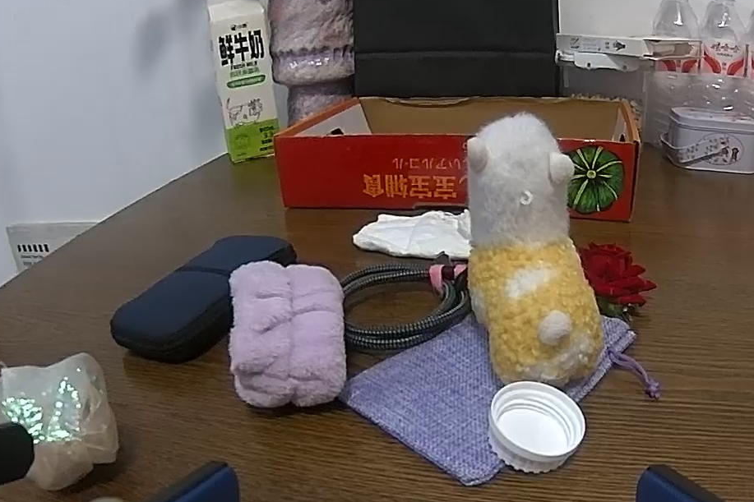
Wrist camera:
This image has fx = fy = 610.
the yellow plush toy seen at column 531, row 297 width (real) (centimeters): 5
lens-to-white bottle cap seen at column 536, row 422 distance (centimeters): 25
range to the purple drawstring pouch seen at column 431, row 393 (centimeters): 30
